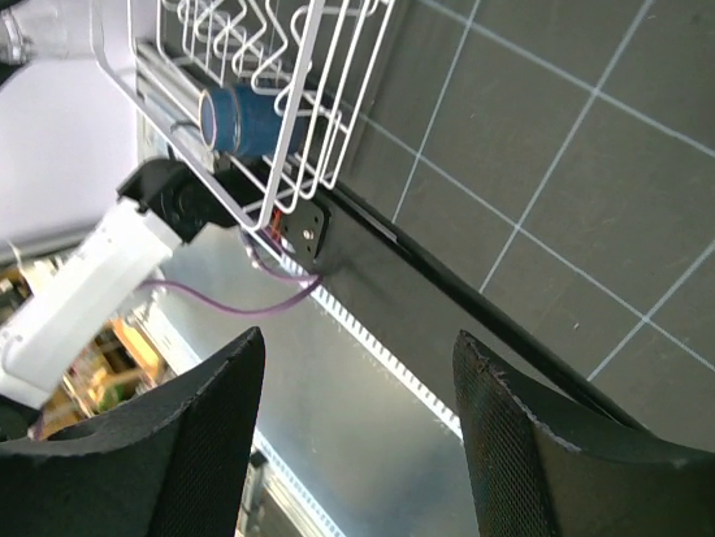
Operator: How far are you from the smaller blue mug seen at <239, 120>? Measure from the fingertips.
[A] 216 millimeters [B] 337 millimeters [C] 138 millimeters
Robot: B
